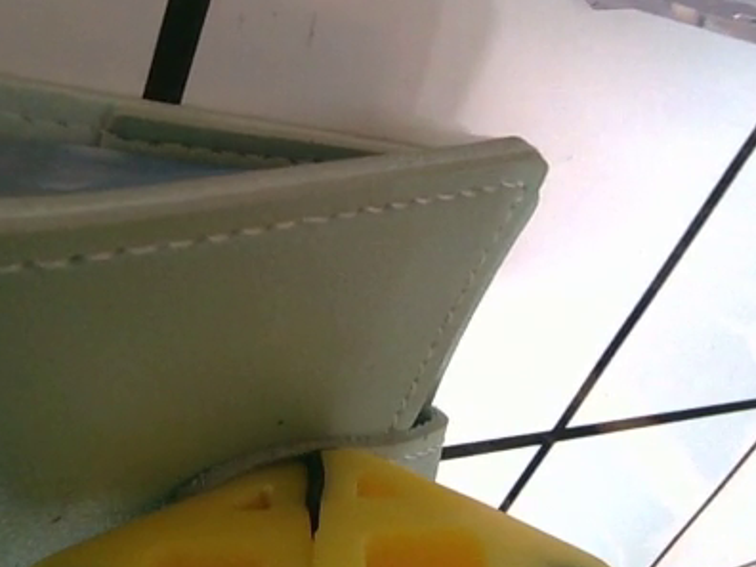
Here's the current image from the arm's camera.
| lateral correction for the card holder near (84,306) (cm; positive means right) | -2 |
| the card holder near (84,306) vertical misalignment, end effector frame (cm; use signs: + is down) | -4 |
